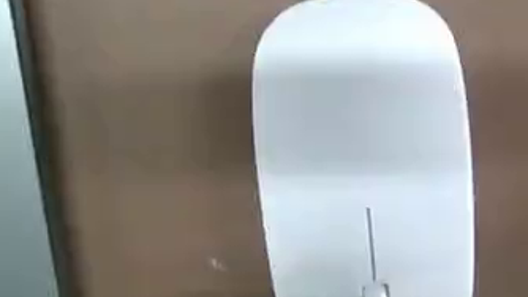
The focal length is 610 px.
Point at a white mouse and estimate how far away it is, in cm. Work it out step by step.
Position in the image: (361, 112)
Edge pixels: (259, 187), (472, 170)
Span in the image = sqrt((472 - 259)^2 + (187 - 170)^2) = 214 px
Physical span ≈ 6.0 cm
Depth = focal length * physical span / span in the image = 610 * 6.0 / 214 = 17.1 cm
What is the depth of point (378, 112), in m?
0.167
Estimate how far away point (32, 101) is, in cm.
17.1
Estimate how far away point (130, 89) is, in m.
0.175
